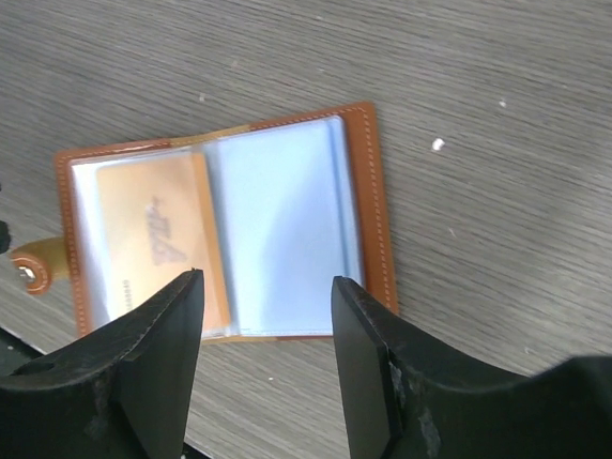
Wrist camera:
> How far is it from the spot at pixel 457,215 over to the spot at pixel 93,17? Use inches.
8.4 inches.
> Measure how far the spot at pixel 433,213 and the spot at pixel 316,91 are from each other. Use inches.
3.0 inches.
> How far do you reckon the spot at pixel 335,32 is from the spot at pixel 518,92? Use inches.
3.2 inches.
